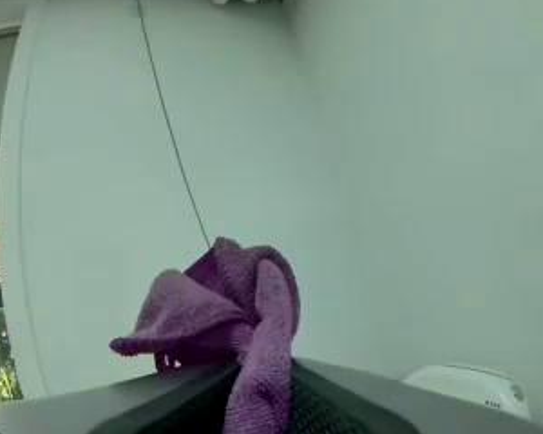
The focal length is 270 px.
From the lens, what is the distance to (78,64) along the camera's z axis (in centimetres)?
98.8

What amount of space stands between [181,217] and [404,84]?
1034 mm

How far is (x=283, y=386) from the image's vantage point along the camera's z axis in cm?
8.8

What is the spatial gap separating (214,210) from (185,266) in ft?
0.845

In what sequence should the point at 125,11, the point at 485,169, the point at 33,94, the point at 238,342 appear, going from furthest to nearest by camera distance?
the point at 125,11 → the point at 33,94 → the point at 485,169 → the point at 238,342

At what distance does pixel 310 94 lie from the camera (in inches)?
57.93

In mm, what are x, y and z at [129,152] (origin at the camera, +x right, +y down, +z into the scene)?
(-575, -264, 1016)

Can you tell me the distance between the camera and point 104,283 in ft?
2.904

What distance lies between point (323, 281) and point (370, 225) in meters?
0.346

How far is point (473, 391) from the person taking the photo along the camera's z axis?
0.544m

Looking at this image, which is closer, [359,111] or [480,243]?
[480,243]

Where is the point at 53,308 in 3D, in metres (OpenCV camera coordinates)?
(-0.780, 0.330, 0.789)

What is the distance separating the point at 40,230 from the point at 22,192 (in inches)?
6.78

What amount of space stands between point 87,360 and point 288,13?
2138 millimetres

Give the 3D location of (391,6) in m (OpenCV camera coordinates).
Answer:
(0.504, -0.868, 0.921)

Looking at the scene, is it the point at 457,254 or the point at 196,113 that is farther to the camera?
the point at 196,113

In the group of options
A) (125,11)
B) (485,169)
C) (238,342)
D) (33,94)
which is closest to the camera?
(238,342)

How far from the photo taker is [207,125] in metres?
1.177

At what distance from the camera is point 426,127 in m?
0.925

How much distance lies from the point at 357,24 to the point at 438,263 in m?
1.110

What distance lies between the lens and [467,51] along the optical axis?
2.339 ft

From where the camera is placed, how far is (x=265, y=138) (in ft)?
4.209

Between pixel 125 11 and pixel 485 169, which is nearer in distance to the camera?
pixel 485 169
